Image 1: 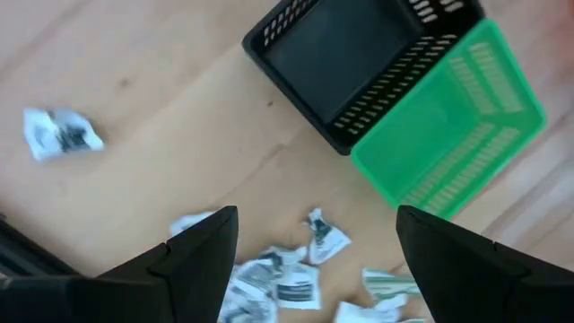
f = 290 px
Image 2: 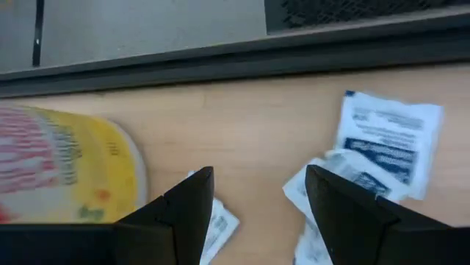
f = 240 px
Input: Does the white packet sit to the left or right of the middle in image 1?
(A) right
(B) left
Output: (B)
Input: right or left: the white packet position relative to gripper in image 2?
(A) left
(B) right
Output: (B)
